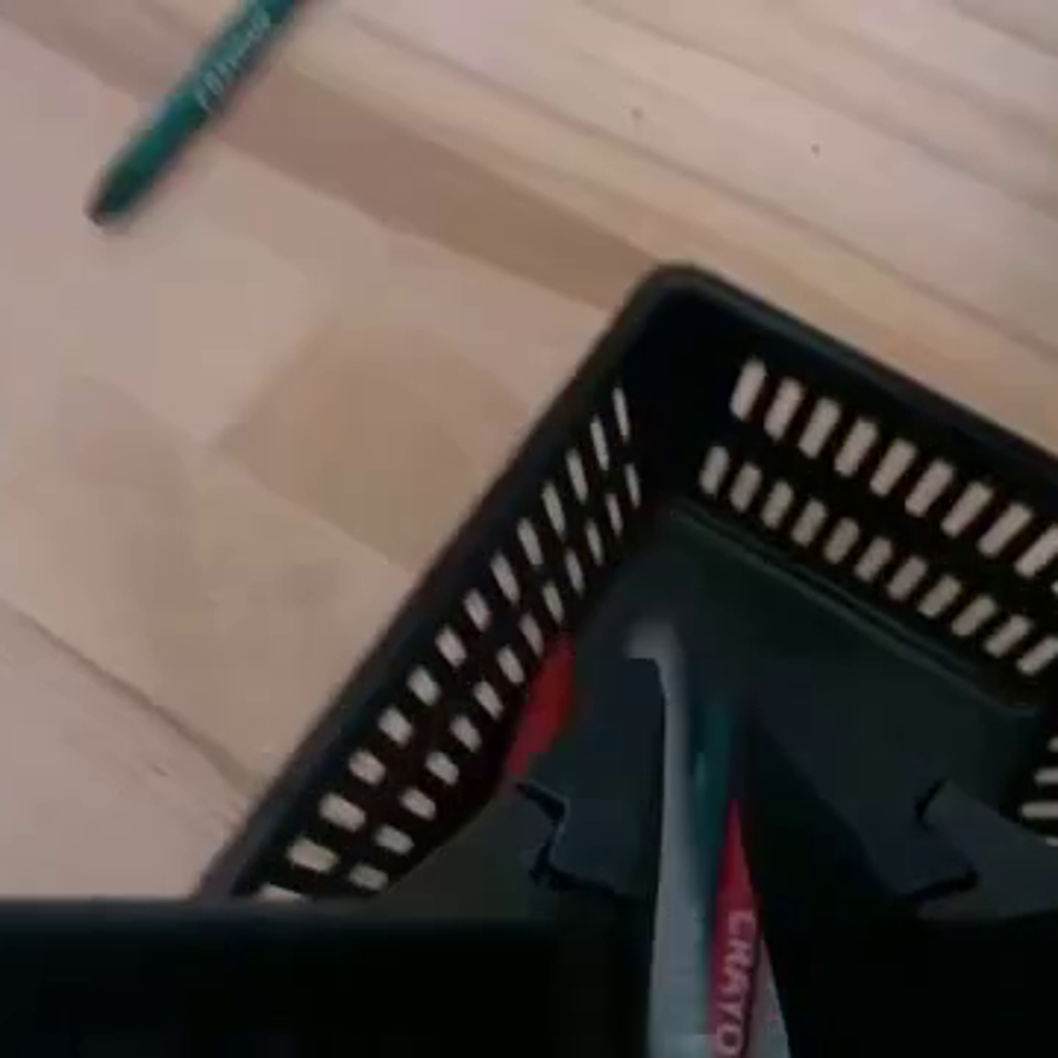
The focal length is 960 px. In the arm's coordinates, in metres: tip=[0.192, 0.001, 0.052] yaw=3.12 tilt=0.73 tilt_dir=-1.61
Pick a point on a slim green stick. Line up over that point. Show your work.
Slim green stick: at (136, 180)
Going straight down, the gripper lands at: (667, 783)
Offset right in the image ≈ -0.121 m
Offset up in the image ≈ 0.135 m
Image right, in the arm's axes = (cos(yaw), sin(yaw)) = (cos(3.12), sin(3.12)) = (-1.000, 0.022)
Image up, in the arm's axes = (-sin(yaw), cos(yaw)) = (-0.022, -1.000)
Move = offset right · image right + offset up · image up = -0.121 · (-1.000, 0.022) + 0.135 · (-0.022, -1.000) = (0.118, -0.138) m
Target = tip + move = (0.192, 0.001) + (0.118, -0.138) = (0.310, -0.137) m
Length of the move = √(0.118² + (-0.138)²) = 0.182 m
Lined up before the move (within 0.02 m)? 0.182 ≥ 0.02, so no
